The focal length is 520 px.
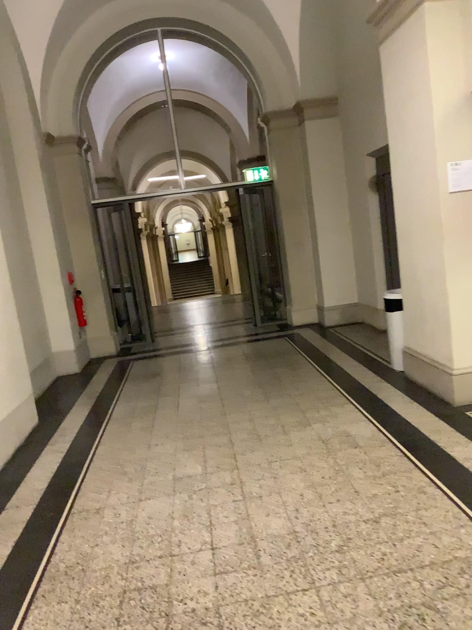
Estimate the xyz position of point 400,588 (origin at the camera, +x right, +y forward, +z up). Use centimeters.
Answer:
(65, 205, -110)

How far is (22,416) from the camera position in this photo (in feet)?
14.4

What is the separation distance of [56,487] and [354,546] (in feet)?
6.38

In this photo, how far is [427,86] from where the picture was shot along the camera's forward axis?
3605 millimetres

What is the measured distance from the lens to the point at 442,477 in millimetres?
2807

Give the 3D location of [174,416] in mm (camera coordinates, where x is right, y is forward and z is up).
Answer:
(-507, 4395, -905)

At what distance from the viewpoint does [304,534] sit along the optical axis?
2.49m

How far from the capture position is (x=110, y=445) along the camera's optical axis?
391 cm

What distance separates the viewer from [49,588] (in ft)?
7.72

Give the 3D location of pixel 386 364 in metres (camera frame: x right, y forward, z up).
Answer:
(1.43, 4.94, -0.53)

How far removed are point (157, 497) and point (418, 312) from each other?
2524 mm

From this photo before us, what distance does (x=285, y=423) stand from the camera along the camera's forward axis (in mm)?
3922

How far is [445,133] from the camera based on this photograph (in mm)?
3588

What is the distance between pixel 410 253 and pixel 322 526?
2478mm

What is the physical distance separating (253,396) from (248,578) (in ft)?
8.00

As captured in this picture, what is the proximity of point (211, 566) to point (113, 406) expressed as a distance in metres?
2.69

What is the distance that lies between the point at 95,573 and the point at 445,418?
2.43 metres

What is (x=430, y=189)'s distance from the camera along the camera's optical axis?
12.4ft

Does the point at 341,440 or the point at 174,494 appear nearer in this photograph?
the point at 174,494
